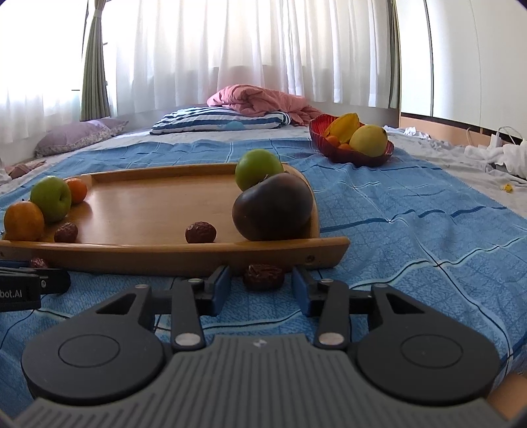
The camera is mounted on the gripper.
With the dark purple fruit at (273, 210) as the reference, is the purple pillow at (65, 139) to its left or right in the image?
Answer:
left
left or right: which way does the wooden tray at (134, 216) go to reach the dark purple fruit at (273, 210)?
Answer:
right
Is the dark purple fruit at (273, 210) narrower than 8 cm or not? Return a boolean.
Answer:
true
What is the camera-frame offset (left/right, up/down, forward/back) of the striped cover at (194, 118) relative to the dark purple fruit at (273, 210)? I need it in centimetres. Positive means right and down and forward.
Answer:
-33.9, -46.6, 98.2
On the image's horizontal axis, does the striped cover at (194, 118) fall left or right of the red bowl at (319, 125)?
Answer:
left
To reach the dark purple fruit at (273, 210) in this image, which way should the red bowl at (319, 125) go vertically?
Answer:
down
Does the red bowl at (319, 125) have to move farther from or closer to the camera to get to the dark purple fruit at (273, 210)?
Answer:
closer
